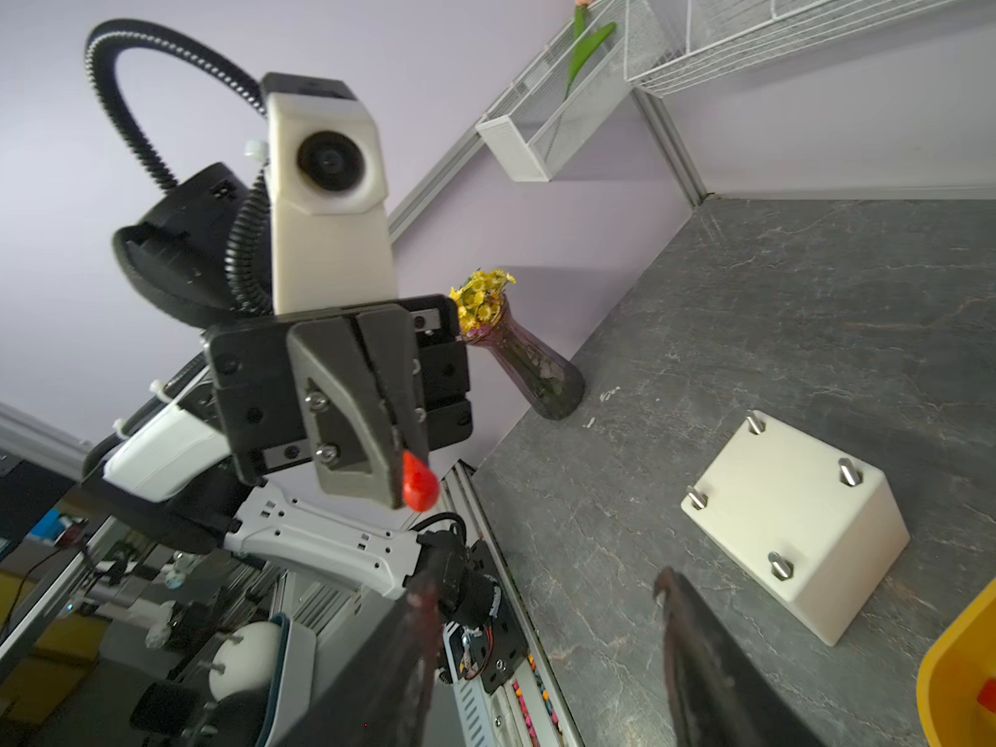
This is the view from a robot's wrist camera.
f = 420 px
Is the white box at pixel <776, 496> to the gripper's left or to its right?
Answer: right
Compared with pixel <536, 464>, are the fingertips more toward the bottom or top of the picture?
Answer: bottom
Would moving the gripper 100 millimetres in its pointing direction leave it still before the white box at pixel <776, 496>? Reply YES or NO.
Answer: YES
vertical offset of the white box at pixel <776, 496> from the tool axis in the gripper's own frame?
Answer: down by 145 millimetres
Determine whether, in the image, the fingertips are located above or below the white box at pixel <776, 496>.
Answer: below
